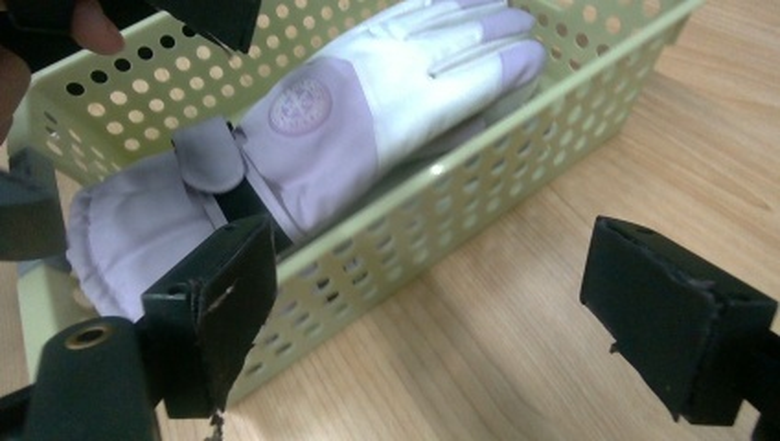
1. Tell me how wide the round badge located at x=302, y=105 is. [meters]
0.029 meters
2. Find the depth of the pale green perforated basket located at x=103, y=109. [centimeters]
24.8 centimeters
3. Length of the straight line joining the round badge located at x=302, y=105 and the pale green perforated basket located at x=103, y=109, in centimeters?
15.7 centimeters
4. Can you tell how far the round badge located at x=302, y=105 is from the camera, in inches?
7.1 inches
